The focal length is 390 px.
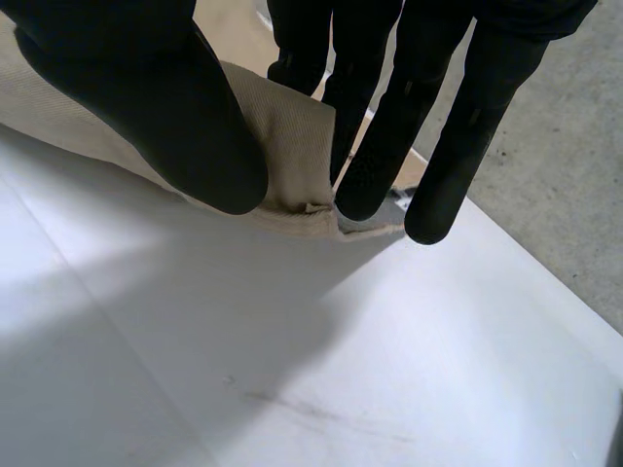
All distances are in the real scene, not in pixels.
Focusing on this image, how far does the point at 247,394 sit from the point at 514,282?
35.9cm

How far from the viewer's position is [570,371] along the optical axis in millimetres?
316

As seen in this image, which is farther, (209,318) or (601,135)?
(601,135)

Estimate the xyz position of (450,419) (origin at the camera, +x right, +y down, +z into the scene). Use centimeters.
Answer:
(7.1, 9.5, 19.0)

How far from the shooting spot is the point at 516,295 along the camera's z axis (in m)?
0.377

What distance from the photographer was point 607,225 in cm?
49.8

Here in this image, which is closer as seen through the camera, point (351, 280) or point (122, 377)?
point (122, 377)

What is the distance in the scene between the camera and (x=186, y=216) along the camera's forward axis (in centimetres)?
19.0

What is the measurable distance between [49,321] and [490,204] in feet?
1.874

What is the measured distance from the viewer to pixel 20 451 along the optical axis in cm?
9.3

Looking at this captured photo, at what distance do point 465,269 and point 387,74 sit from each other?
1.235 feet

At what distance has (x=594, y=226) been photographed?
507mm

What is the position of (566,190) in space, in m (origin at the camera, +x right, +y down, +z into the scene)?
(0.348, -0.054, 0.513)

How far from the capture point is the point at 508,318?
0.321 m

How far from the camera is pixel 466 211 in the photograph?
511mm

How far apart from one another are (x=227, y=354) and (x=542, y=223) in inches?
21.06
